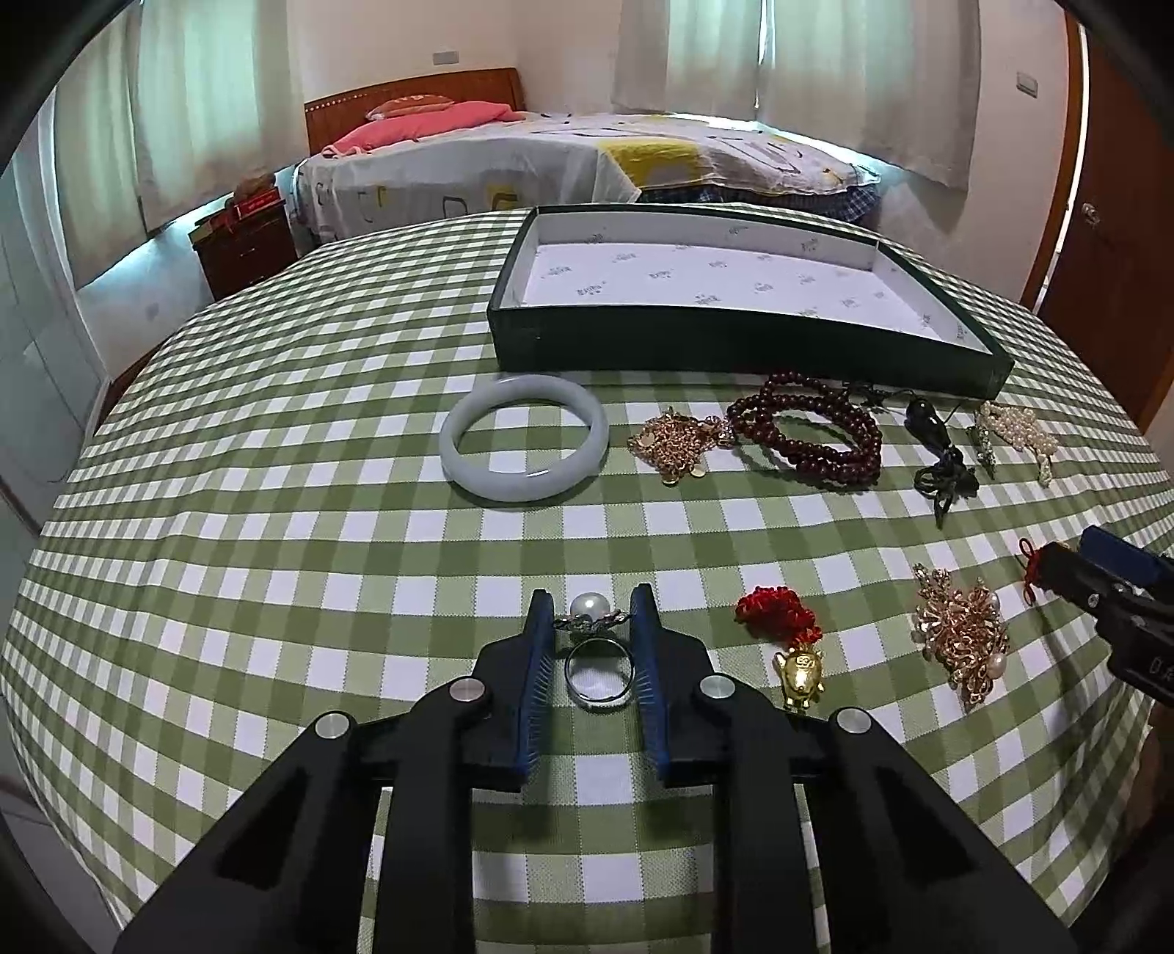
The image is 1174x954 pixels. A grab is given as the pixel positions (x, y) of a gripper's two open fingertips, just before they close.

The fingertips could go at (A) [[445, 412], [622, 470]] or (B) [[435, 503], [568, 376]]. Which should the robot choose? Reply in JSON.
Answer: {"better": "A", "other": "blocked"}

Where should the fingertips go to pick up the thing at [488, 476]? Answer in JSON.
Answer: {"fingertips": [[417, 454], [631, 419]]}

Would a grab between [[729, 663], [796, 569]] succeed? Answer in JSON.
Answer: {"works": true}

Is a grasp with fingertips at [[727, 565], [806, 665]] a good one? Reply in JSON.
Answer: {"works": false, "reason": "slips"}

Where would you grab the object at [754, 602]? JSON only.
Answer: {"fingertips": [[747, 666], [806, 583]]}

